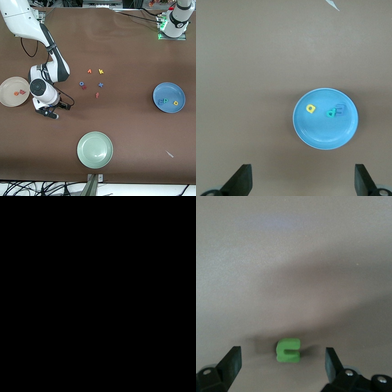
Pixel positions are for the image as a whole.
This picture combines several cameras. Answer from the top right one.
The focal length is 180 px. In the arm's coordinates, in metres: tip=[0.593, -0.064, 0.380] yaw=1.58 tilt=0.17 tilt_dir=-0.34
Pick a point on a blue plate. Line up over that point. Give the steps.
Blue plate: pixel (323, 135)
Where the gripper would land: (318, 91)
Gap right in the image ~ 0.012 m
Gap up in the image ~ -0.146 m
Image right, in the arm's axes = (cos(yaw), sin(yaw)) = (cos(1.58), sin(1.58)) = (-0.009, 1.000)
Image up, in the arm's axes = (-sin(yaw), cos(yaw)) = (-1.000, -0.009)
Move = gap right * image right + gap up * image up = 0.012 * (-0.009, 1.000) + (-0.146) * (-1.000, -0.009) = (0.146, 0.013) m
Goal = tip + move = (0.593, -0.064) + (0.146, 0.013) = (0.739, -0.051) m
Length of the move = sqrt(0.146**2 + 0.013**2) = 0.147 m
Lined up to begin with (within 0.02 m)? 0.147 >= 0.02, so no
